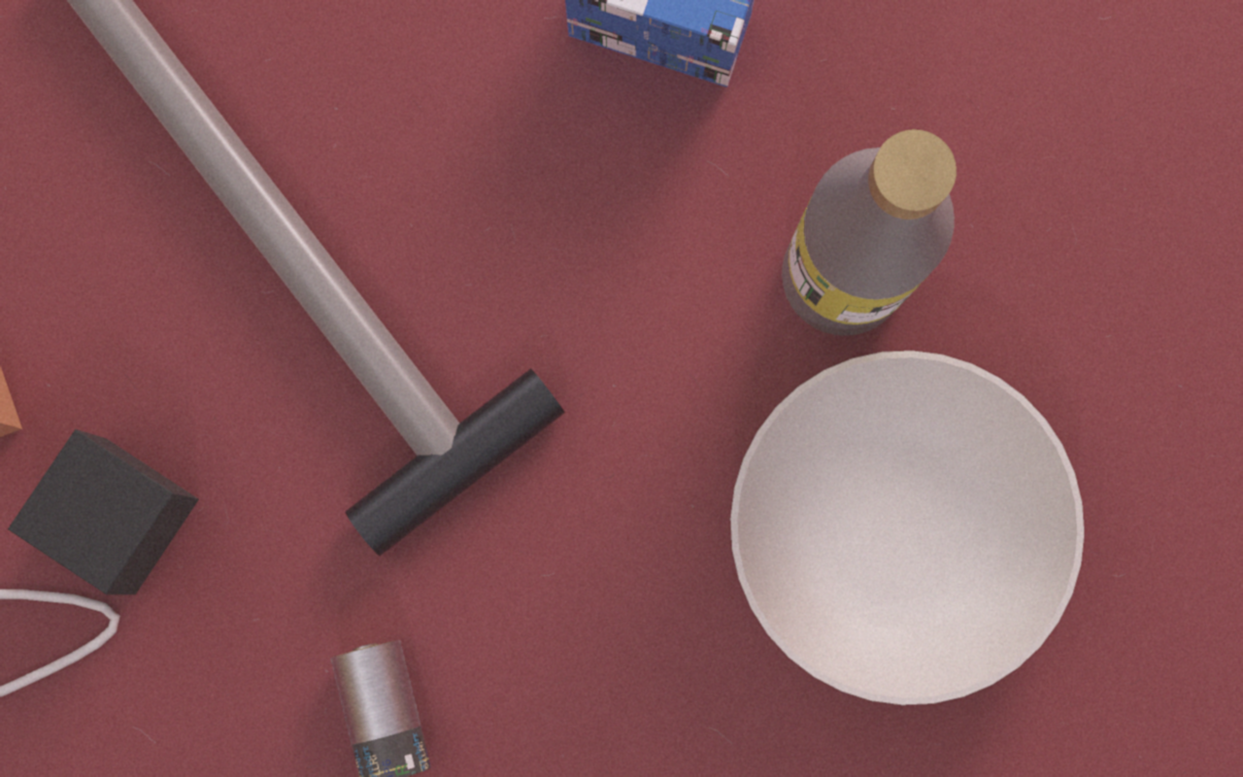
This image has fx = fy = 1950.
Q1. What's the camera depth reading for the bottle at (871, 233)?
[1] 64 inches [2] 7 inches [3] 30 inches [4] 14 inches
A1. 3

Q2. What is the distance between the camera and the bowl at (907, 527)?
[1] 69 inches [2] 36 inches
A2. 2

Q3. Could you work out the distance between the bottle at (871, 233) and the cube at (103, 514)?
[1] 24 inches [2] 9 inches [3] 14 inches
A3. 3

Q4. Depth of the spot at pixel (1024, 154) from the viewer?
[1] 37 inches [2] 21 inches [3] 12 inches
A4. 1

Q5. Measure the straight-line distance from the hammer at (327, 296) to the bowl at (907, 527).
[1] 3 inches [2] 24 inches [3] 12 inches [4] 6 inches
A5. 3

